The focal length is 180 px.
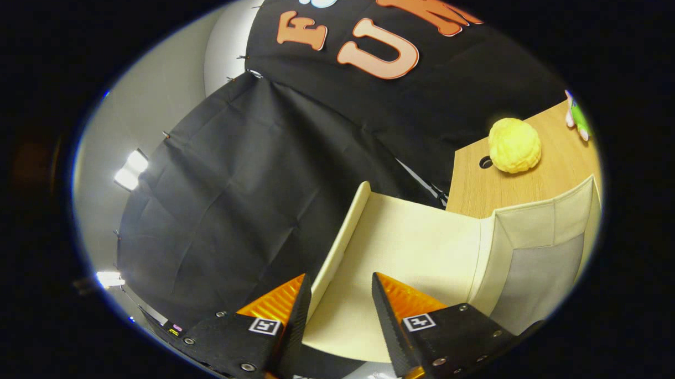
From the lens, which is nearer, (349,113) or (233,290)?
(233,290)

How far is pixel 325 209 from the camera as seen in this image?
0.772 m

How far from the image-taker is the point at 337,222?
2.524ft

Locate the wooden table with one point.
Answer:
(511,187)

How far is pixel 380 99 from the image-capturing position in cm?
70.3

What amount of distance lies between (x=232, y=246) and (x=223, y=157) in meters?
0.499

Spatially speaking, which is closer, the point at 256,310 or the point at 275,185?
the point at 256,310

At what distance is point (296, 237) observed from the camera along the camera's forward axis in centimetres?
74.3

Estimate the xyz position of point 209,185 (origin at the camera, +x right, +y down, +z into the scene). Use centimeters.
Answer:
(-62.6, -3.0, 73.5)

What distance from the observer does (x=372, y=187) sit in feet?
2.695

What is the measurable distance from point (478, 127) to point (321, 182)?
2.427 ft

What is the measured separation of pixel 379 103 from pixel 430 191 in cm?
58.1

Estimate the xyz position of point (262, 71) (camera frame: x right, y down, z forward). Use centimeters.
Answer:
(-47.0, -86.4, 83.2)

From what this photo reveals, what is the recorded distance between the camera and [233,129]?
2.671 ft

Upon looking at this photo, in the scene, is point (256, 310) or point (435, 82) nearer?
point (256, 310)

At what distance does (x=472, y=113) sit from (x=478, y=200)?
1.364 ft

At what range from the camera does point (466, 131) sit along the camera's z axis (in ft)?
1.922

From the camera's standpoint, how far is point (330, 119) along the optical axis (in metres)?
0.841
